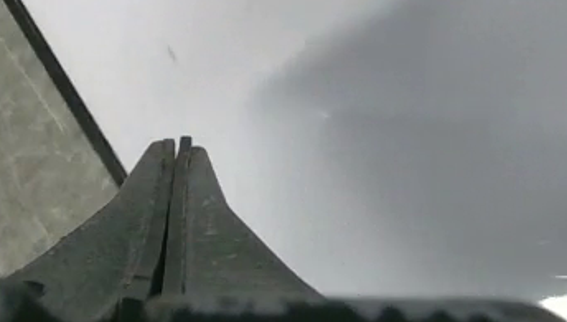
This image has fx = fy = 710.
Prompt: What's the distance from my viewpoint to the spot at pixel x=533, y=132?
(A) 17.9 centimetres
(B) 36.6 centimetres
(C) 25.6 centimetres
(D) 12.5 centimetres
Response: (A)

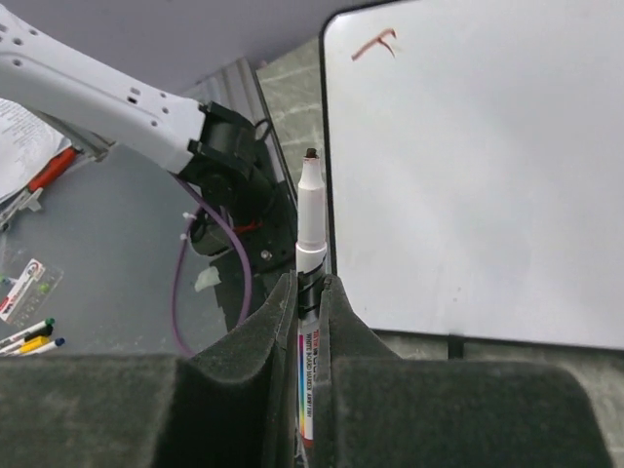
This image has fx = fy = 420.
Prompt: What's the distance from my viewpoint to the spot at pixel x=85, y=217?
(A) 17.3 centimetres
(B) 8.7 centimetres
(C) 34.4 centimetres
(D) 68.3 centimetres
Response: (D)

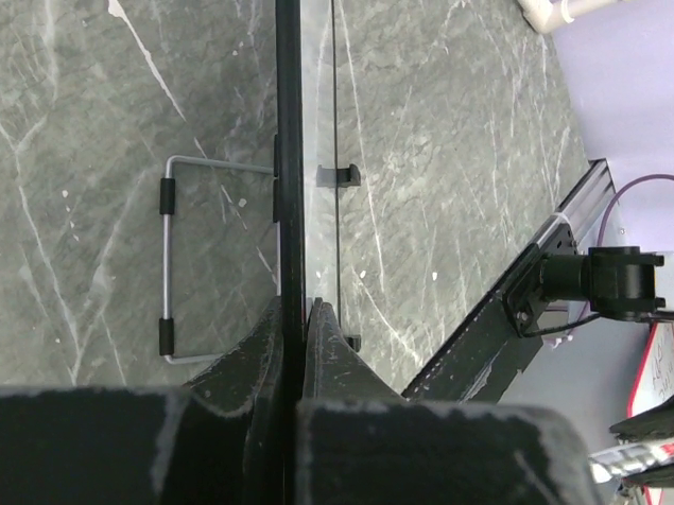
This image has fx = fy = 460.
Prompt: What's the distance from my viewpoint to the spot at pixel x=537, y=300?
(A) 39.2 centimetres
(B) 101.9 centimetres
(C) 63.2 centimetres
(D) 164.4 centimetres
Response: (C)

